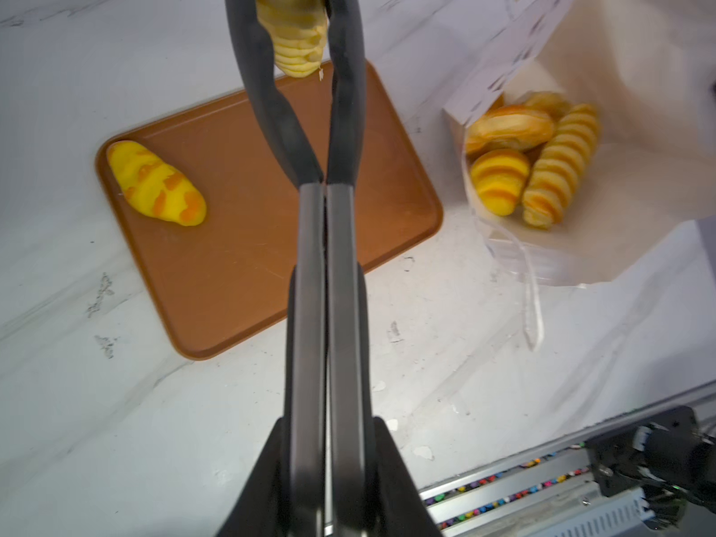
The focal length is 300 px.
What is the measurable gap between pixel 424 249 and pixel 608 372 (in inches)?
13.27

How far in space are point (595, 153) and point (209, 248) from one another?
45.1 centimetres

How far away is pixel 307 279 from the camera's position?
76 millimetres

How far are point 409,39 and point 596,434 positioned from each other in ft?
2.025

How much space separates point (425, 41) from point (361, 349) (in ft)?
1.791

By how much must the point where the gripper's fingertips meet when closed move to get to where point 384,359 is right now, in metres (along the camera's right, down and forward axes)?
(0.041, 0.060, 0.304)

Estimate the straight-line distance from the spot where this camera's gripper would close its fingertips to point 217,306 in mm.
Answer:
297

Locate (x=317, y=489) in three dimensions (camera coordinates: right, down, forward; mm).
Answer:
(-9, 44, 64)

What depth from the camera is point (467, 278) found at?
44.7 centimetres

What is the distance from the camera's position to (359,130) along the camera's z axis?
9.4 cm

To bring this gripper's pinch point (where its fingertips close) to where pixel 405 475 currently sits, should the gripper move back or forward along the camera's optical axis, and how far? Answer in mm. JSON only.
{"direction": "back", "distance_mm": 22}

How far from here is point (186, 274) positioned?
340mm

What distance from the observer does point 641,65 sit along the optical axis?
274 mm

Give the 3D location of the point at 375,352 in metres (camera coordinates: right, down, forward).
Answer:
(0.020, 0.102, 0.396)

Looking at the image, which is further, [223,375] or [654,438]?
[654,438]

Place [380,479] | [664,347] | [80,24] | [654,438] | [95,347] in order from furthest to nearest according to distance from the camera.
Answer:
[664,347] → [654,438] → [80,24] → [95,347] → [380,479]

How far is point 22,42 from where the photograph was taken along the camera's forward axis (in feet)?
1.056

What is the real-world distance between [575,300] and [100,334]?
643mm

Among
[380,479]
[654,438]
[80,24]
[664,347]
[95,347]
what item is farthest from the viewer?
[664,347]

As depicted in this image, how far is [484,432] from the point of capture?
16.69 inches

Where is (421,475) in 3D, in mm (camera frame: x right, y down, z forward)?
(78, 244, 393)

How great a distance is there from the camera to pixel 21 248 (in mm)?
299

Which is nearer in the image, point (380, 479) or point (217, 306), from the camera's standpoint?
point (380, 479)

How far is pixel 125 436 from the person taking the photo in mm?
308

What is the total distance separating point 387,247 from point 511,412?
0.273 m

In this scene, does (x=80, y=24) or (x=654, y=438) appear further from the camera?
(x=654, y=438)

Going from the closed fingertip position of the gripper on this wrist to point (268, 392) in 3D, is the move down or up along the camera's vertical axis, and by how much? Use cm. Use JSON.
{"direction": "down", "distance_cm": 8.8}
